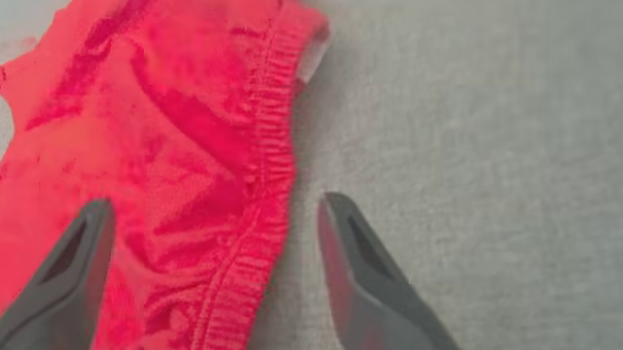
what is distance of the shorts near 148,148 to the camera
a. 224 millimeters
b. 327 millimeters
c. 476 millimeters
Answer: a.
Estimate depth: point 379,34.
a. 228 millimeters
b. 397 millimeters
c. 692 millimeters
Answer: a.
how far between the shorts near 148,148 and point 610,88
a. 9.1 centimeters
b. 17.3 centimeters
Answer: b.
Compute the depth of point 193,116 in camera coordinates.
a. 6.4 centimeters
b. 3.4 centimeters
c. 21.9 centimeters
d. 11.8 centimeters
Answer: c.
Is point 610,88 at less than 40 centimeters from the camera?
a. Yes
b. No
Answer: a.
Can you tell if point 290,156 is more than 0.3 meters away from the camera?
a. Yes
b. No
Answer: b.
